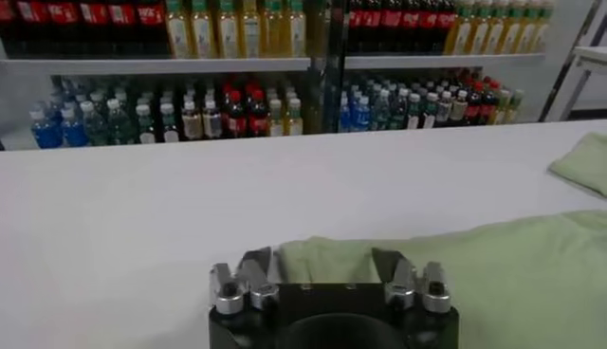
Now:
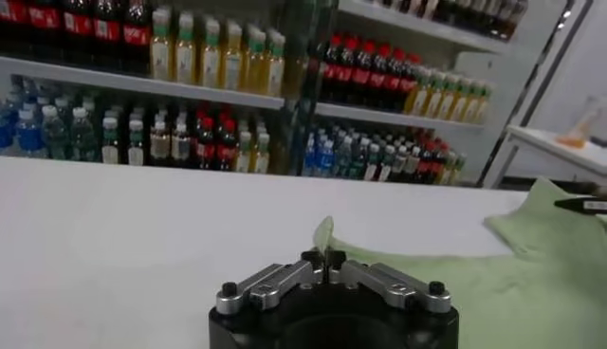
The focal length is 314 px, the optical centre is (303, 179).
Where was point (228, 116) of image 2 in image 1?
[255, 85]
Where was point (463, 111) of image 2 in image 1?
[516, 40]
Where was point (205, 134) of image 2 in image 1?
[234, 107]
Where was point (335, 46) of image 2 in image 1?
out of view
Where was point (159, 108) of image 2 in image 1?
[187, 88]
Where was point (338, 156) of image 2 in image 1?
[375, 112]
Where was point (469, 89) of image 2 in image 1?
[522, 12]
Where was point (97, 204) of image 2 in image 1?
[117, 190]
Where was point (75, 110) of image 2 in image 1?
[109, 102]
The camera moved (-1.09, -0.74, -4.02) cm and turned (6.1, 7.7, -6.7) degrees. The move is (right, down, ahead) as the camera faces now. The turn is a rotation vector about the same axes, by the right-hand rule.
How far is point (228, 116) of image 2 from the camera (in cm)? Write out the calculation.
Match in image 1: (255, 85)
Lens distortion: small
Corrected for the turn = (255, 85) rotated by (-6.1, -7.7, 6.7) degrees = (222, 111)
Shift in x = 222 − 228 = -6 px, too small to triangulate
Depth by eye ≈ 115.7 cm
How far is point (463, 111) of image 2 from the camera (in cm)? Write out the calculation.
Match in image 1: (516, 40)
Lens distortion: small
Corrected for the turn = (516, 40) rotated by (-6.1, -7.7, 6.7) degrees = (464, 107)
Shift in y = 107 − 111 = -4 px, too small to triangulate
Depth by eye ≈ 139.9 cm
